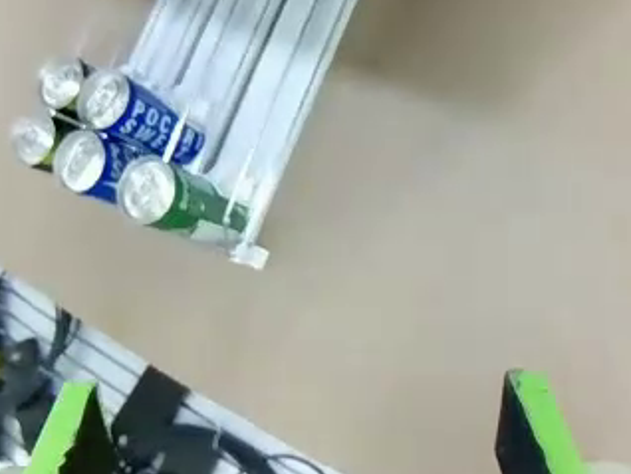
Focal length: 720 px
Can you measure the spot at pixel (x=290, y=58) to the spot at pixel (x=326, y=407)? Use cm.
31.7
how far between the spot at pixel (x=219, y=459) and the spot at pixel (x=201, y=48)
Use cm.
44.5
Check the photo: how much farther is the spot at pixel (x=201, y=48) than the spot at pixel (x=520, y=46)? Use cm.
10.6
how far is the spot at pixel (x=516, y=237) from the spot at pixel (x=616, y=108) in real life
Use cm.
13.6
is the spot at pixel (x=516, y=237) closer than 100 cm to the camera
Yep
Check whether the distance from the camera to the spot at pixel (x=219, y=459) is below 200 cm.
Yep
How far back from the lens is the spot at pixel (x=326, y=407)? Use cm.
60.8
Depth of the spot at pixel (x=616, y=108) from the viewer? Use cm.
55.4
